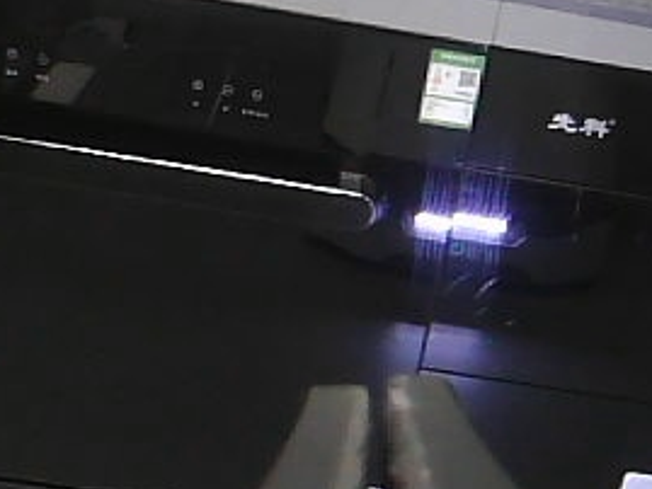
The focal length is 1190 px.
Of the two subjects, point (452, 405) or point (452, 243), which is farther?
point (452, 243)

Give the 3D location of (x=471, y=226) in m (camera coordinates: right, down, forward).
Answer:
(0.123, -0.015, 1.022)

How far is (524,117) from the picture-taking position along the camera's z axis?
3.196 ft

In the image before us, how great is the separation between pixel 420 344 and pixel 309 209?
0.179m

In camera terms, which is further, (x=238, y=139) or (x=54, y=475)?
(x=54, y=475)

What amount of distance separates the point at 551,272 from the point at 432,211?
0.389ft

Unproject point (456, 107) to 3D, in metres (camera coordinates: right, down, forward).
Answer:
(0.106, -0.111, 0.974)

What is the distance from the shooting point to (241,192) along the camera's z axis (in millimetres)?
986

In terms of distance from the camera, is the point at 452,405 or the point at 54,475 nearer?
the point at 452,405

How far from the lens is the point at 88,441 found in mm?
1142

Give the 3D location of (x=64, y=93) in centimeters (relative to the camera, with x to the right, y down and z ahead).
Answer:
(-21.3, -12.3, 98.2)

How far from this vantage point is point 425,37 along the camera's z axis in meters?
0.945

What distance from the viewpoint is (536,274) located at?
104.1cm

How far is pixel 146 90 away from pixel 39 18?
0.100m

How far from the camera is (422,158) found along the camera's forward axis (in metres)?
0.996

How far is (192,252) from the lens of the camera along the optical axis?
104.2cm

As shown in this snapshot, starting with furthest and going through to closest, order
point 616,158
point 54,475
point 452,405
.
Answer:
point 54,475 > point 616,158 > point 452,405

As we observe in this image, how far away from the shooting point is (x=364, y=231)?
1028 millimetres

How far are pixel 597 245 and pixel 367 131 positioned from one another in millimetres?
222

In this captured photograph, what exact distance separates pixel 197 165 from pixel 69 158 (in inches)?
4.04

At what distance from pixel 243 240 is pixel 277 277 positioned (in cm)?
4.6

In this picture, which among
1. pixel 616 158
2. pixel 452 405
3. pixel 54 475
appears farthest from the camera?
pixel 54 475

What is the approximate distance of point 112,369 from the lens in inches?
43.38
